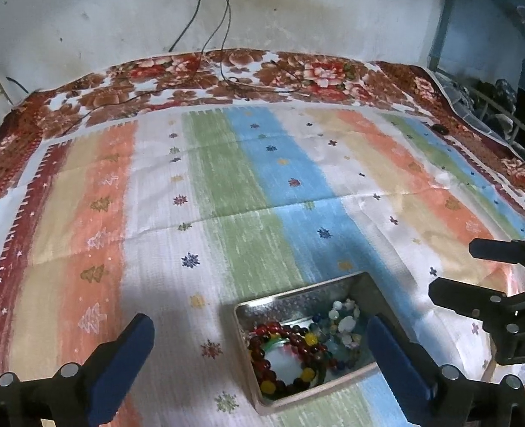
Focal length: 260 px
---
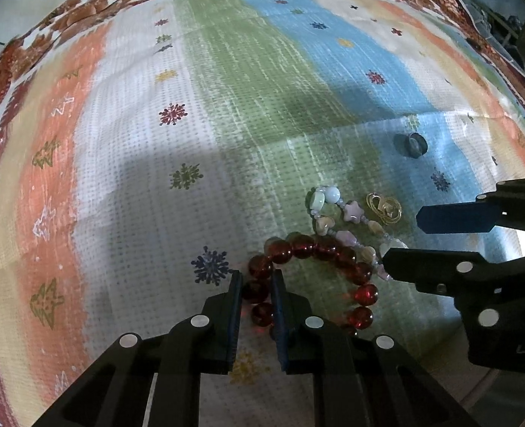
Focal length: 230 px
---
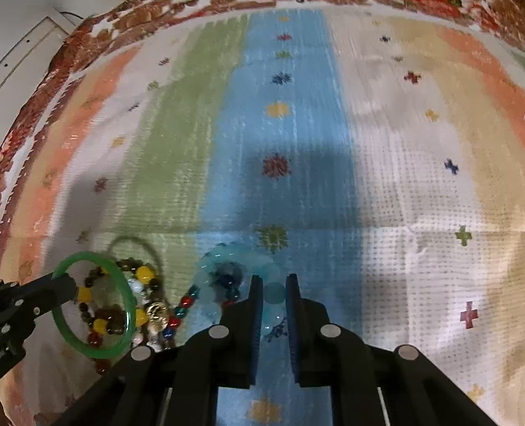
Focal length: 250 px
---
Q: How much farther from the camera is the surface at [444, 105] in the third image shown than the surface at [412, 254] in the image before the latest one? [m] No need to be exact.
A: 0.10 metres.
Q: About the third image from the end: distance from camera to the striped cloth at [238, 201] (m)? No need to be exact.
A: About 0.40 metres.
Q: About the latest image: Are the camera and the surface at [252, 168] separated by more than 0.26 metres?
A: No.
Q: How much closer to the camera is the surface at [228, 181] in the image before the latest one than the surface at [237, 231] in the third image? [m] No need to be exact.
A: 0.04 metres.
